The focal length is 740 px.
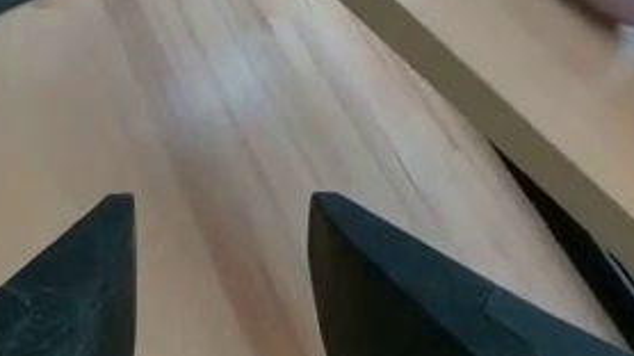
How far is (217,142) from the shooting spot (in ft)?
1.17

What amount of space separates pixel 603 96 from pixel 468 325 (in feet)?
0.69

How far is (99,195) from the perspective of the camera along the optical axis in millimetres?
292

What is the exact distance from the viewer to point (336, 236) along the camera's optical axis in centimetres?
9.6

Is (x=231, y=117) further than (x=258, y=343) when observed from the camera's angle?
Yes

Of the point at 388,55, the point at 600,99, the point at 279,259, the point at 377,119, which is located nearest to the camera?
the point at 600,99

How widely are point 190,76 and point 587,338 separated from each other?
12.56 inches

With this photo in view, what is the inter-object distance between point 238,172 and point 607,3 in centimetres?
16.8

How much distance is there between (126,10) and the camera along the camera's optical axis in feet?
1.21

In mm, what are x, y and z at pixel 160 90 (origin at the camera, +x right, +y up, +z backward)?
(-76, 42, -352)

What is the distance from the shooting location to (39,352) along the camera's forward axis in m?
0.06

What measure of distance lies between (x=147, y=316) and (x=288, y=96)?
176mm

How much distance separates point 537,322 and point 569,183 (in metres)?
0.15

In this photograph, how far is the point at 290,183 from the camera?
37.5 cm

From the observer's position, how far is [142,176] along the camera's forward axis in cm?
31.4

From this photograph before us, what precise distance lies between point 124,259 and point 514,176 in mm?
472

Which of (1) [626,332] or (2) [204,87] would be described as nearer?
(2) [204,87]

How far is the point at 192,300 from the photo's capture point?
296 millimetres

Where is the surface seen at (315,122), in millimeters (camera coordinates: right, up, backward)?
(-2, 32, -421)

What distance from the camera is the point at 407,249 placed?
0.293 ft

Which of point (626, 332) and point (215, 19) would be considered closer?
point (215, 19)

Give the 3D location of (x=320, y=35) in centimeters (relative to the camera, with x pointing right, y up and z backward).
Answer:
(0.1, 9.2, -48.0)

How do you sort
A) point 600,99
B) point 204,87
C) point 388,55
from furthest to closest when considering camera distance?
point 388,55, point 204,87, point 600,99
